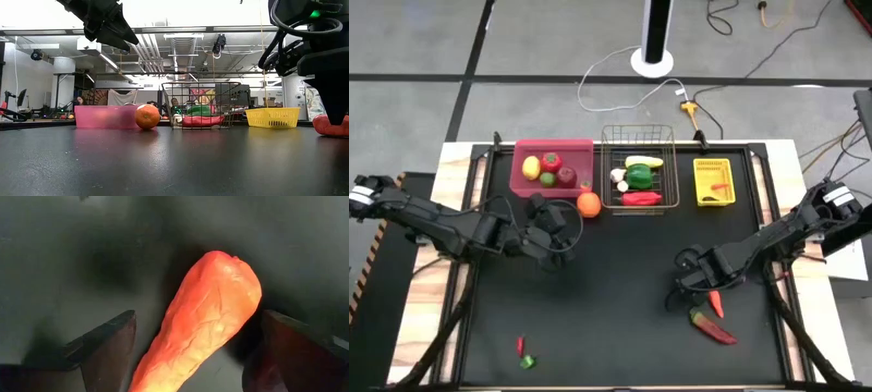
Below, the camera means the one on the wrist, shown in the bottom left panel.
How far from the tips of my gripper is the carrot located at (202, 325)?
=> ~0.5 centimeters
